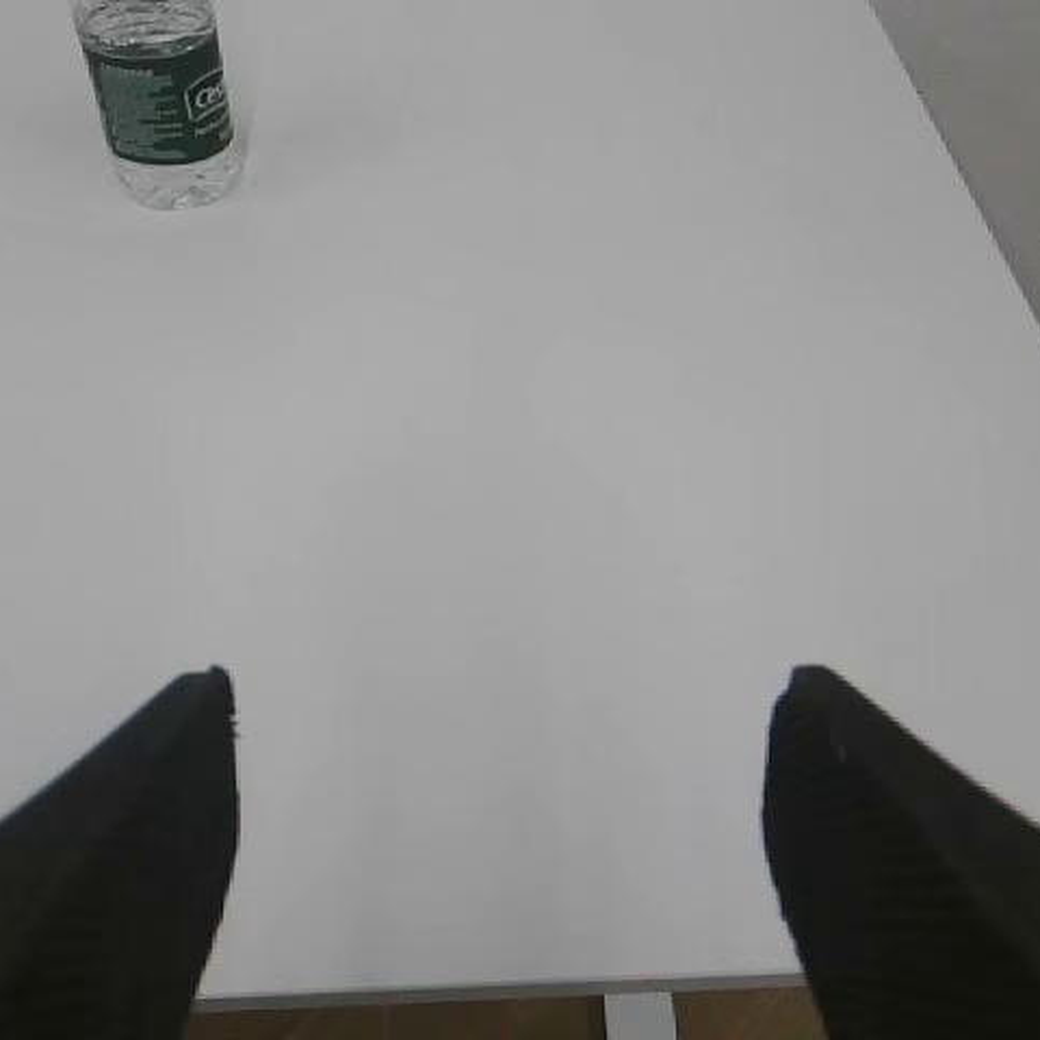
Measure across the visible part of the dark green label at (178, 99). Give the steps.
Real span ≈ 5.8 cm
Opposite edges: (99, 108), (226, 95)
Span in pixels = √((226 − 99)² + (108 − 95)²) = 128 px
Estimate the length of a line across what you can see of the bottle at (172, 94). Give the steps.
Real span ≈ 5.7 cm
Opposite edges: (101, 110), (224, 84)
Span in pixels = √((224 − 101)² + (110 − 84)²) = 126 px
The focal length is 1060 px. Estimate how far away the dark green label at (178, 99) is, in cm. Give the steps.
Distance from the camera = focal length × real span / span in pixels = 1060 × 5.8 / 128 = 48.0 cm
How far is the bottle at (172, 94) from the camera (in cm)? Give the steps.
Distance from the camera = focal length × real span / span in pixels = 1060 × 5.7 / 126 = 48.0 cm
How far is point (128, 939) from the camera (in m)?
0.085
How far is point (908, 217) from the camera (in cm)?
55.8
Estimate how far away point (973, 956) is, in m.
0.074
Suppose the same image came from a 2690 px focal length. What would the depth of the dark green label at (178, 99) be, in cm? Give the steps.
Distance from the camera = focal length × real span / span in pixels = 2690 × 5.8 / 128 = 121.9 cm
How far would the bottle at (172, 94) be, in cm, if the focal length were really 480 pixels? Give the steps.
Distance from the camera = focal length × real span / span in pixels = 480 × 5.7 / 126 = 21.7 cm
